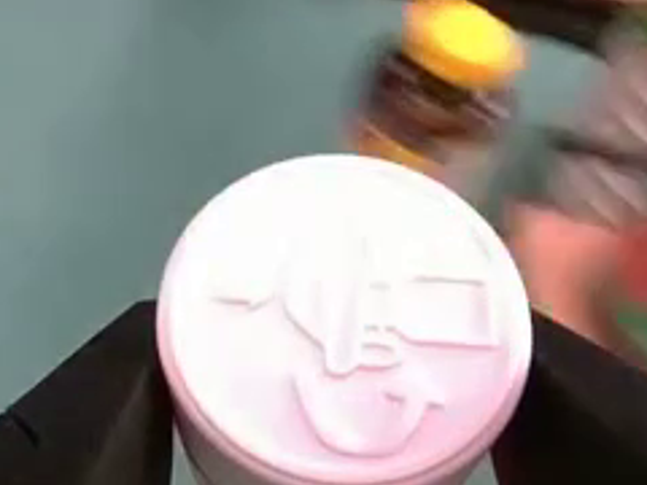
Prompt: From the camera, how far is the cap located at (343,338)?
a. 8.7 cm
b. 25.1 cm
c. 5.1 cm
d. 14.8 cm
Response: a.

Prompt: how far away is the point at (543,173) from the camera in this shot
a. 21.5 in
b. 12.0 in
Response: a.

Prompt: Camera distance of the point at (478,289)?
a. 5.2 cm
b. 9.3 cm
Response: b.

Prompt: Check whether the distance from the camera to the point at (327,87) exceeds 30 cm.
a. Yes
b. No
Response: a.

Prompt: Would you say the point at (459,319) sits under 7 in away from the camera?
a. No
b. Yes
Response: b.

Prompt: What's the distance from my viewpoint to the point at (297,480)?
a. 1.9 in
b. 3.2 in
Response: b.

